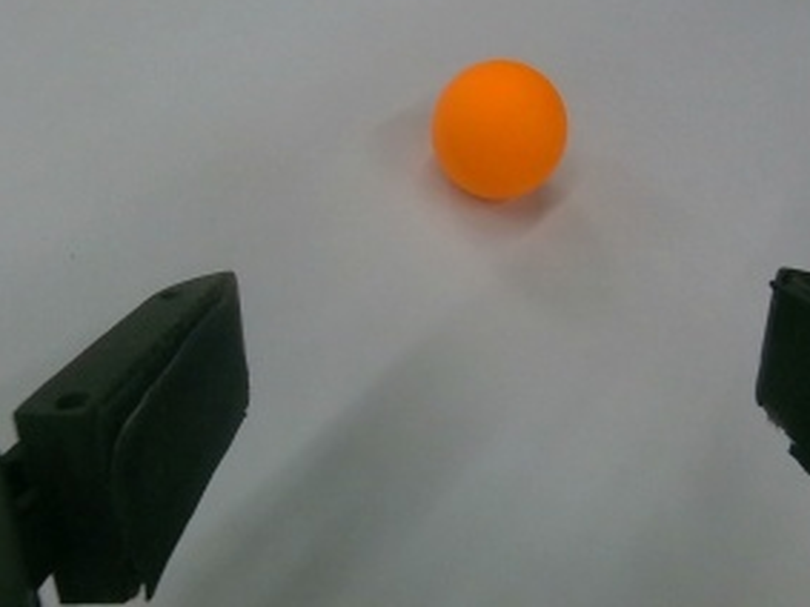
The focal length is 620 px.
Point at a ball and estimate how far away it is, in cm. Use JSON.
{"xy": [499, 130], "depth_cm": 16.7}
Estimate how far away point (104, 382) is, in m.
0.066
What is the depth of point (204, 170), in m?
0.180
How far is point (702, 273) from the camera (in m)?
0.191
